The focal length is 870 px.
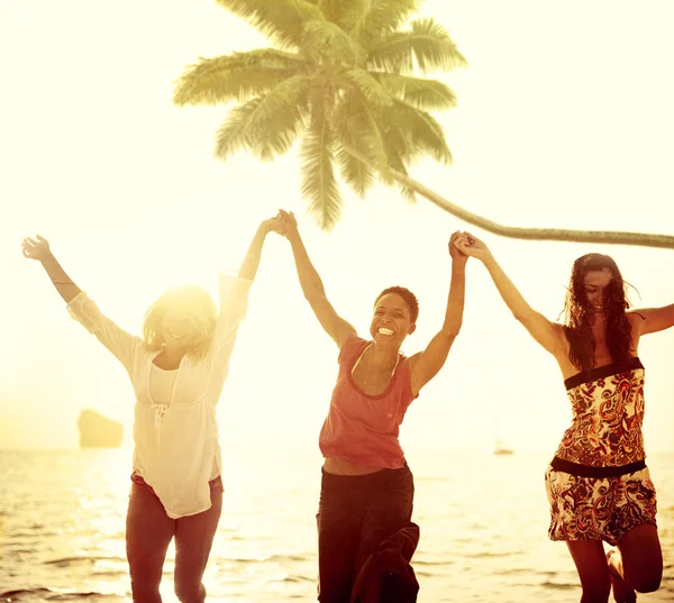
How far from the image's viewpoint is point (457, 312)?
214 inches

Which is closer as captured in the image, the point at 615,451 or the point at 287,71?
the point at 615,451

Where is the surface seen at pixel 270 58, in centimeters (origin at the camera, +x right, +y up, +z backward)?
(-141, 512, -1834)

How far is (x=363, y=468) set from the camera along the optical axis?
537 cm

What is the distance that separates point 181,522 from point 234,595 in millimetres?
5672

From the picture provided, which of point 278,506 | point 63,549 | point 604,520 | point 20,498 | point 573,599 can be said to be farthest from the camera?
point 20,498

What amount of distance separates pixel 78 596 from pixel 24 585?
1.29 metres

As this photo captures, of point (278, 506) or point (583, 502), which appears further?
point (278, 506)

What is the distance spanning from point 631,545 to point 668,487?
52.6m

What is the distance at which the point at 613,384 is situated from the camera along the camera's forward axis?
197 inches

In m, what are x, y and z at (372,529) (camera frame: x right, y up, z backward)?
(0.21, -1.33, -5.09)

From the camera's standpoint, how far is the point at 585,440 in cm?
498

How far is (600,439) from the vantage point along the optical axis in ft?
16.3

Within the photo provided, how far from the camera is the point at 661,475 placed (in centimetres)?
7462

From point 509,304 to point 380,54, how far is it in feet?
47.3

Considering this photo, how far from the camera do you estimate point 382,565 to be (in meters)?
4.75

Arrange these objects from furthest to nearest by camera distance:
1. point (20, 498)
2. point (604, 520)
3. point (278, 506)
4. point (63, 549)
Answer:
point (20, 498), point (278, 506), point (63, 549), point (604, 520)

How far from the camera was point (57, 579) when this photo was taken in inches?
428

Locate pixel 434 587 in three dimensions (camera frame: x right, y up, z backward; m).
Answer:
(1.27, -3.74, -11.35)

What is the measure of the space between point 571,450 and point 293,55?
48.4 ft

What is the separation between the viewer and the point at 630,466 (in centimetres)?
495

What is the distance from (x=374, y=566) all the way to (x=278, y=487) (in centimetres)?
5525

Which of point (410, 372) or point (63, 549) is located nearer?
point (410, 372)
